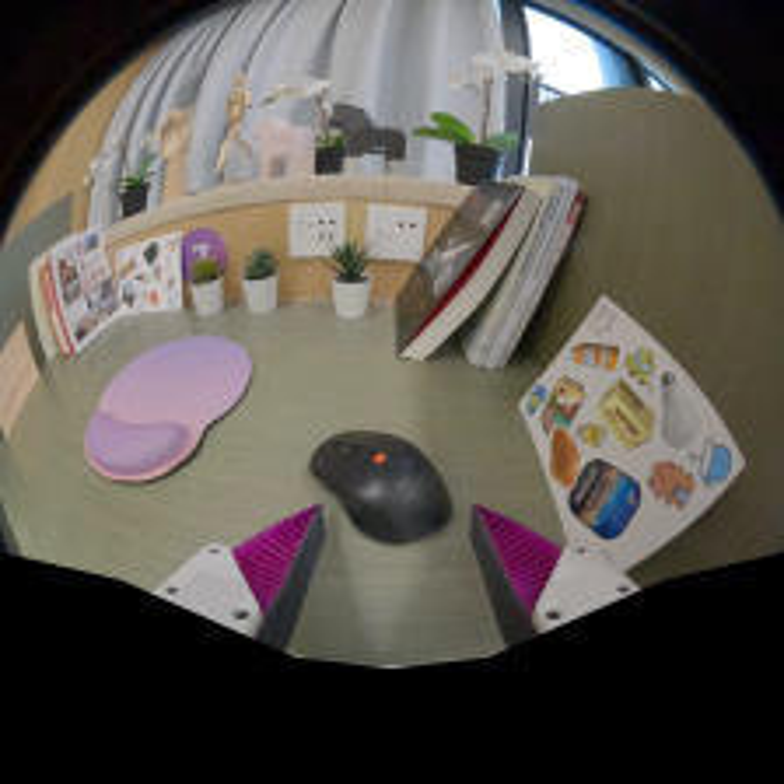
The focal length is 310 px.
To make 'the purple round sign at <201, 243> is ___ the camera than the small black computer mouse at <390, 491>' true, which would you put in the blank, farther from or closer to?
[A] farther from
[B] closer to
A
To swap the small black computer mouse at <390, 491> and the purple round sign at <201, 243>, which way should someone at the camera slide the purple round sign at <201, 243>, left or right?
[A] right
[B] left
A
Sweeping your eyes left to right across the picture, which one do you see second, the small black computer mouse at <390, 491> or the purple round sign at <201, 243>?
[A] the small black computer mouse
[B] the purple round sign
A
